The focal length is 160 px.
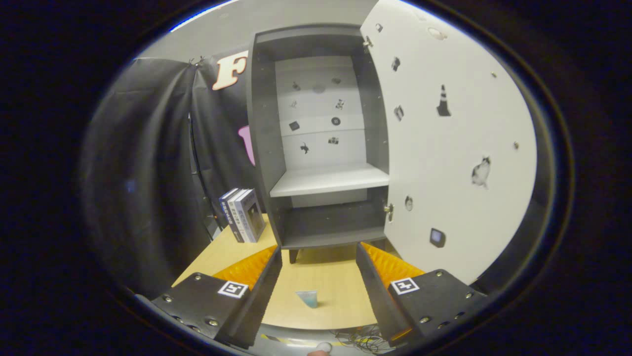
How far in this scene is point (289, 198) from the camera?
2.350ft

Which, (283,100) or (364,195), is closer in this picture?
(283,100)

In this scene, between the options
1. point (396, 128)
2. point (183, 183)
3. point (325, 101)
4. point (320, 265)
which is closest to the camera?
point (396, 128)

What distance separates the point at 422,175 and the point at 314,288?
494 mm

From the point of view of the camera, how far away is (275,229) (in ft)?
1.569

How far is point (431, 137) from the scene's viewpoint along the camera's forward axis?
21.2 centimetres

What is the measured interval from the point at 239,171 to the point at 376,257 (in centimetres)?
93.1

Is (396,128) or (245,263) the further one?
(396,128)

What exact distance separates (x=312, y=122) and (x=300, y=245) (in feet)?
1.804

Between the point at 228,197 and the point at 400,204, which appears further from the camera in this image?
the point at 228,197

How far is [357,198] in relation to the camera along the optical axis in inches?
30.79

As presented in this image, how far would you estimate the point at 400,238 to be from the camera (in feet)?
1.205

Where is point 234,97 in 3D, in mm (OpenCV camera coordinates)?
(-495, -579, 711)

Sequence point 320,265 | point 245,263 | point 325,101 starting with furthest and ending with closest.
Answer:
point 325,101
point 320,265
point 245,263

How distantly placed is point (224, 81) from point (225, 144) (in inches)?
18.83

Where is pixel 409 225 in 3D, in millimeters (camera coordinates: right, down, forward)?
(205, 107, 321)

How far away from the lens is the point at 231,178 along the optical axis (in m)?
0.878

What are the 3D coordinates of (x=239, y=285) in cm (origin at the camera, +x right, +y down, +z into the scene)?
(-4.6, 6.6, 6.6)

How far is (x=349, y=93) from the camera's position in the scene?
0.601 meters

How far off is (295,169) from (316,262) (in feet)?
1.488

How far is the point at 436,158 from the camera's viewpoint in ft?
0.689

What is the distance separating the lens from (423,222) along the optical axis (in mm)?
262

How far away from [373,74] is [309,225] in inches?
26.38
